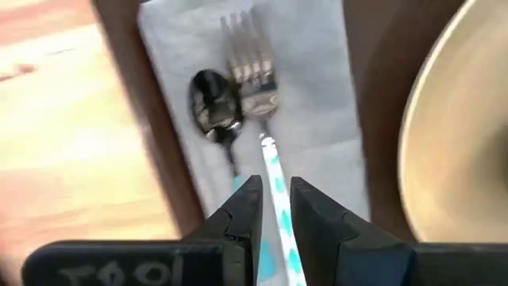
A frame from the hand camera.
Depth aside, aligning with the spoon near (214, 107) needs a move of 1.4 in left and 0.9 in up.
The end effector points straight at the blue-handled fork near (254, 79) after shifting 0.4 in left and 1.5 in up.
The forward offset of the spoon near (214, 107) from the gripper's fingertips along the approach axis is 2.5 in.
